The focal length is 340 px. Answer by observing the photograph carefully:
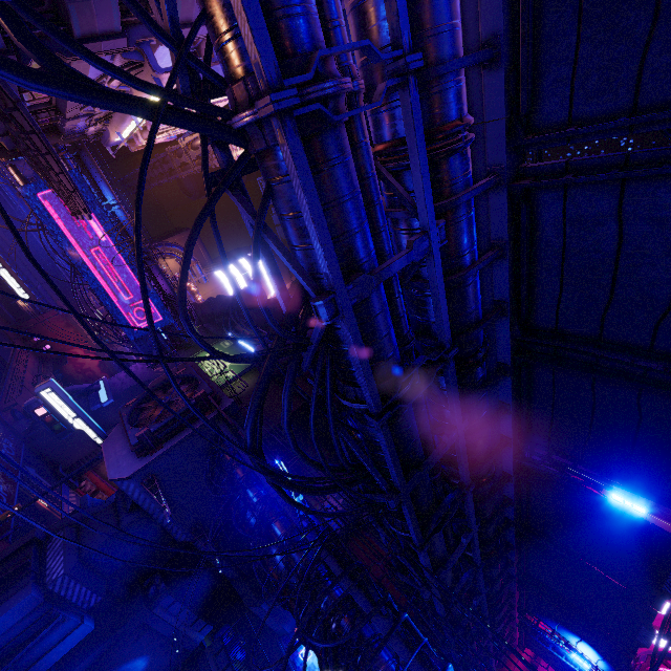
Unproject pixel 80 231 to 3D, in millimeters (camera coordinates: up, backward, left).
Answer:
(8458, -27203, 20700)

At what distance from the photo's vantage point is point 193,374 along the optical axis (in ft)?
60.8

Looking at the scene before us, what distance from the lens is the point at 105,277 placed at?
1148 inches

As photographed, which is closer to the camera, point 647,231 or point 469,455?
point 647,231

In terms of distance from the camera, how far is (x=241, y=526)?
14.4 m

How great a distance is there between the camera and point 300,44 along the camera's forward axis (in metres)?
3.86

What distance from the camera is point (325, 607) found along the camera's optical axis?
10.0 metres

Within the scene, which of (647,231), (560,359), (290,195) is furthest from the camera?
(560,359)

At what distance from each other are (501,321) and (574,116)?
4330 mm

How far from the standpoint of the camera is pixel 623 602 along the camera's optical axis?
11.7 meters

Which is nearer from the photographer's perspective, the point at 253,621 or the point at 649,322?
the point at 649,322

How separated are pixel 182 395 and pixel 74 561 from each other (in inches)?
682

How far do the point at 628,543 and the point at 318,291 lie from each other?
1249 centimetres

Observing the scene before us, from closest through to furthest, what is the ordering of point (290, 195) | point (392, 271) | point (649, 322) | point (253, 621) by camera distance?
point (290, 195)
point (392, 271)
point (649, 322)
point (253, 621)

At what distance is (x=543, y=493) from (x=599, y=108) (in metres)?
11.5

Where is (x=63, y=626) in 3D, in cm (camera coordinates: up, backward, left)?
(-1310, -1511, 1225)

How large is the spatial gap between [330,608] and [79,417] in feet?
57.0

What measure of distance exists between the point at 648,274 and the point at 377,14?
6.38 metres

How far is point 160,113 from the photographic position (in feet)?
12.5

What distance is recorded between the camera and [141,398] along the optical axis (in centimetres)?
1828

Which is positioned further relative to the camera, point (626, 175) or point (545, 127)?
point (545, 127)

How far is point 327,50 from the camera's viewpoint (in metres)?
3.81

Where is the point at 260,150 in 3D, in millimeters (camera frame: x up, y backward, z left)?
(2448, -4438, 992)
